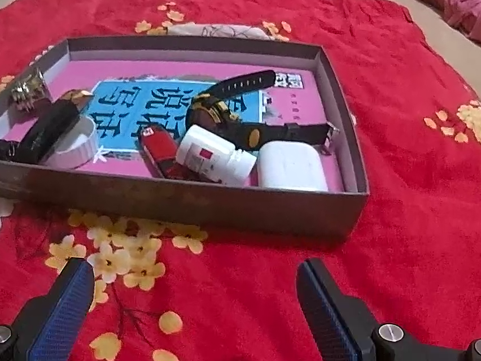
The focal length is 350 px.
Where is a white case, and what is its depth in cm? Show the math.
Location: (289, 166)
Endpoints: (257, 164), (323, 167)
Span in pixels = sqrt((323 - 257)**2 + (167 - 164)**2) = 66 px
Physical span ~ 4.3 cm
Distance from the camera = focal length * physical span / span in pixels = 350 * 4.3 / 66 = 22.8 cm
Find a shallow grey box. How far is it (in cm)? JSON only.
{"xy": [160, 201], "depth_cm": 20.6}
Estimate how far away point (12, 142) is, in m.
0.251
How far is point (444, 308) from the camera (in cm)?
15.7
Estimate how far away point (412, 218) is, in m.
0.207
